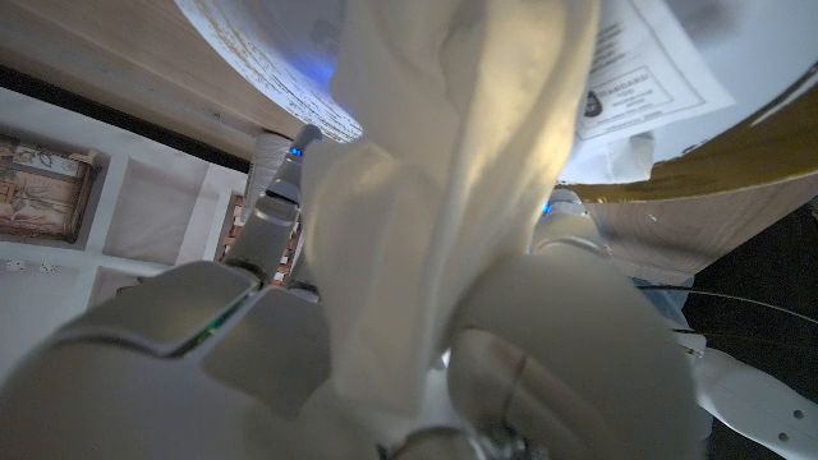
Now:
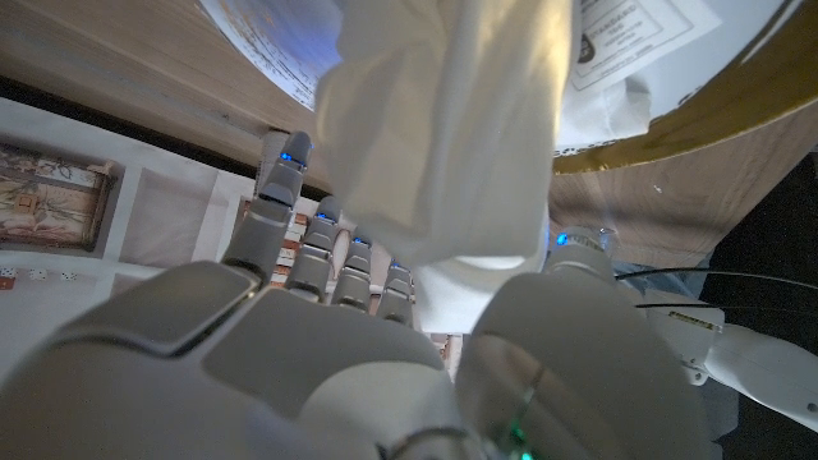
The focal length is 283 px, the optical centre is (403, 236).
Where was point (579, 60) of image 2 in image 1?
[585, 114]
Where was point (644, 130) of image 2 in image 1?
[646, 177]
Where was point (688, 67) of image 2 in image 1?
[695, 123]
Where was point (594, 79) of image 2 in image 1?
[600, 132]
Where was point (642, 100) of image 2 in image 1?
[646, 145]
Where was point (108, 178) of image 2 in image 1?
[91, 167]
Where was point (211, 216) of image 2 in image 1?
[200, 210]
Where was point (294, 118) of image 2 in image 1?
[287, 122]
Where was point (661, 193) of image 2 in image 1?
[656, 221]
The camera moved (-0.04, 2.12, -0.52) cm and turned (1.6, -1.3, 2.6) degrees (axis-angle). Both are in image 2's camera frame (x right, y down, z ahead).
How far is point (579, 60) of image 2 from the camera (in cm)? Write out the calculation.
Match in image 1: (585, 114)
Lens distortion: small, but non-square pixels can throw off triangulation
Depth ≈ 11.0 cm
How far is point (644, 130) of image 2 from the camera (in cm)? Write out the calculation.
Match in image 1: (646, 177)
Lens distortion: small, but non-square pixels can throw off triangulation
Depth ≈ 14.4 cm
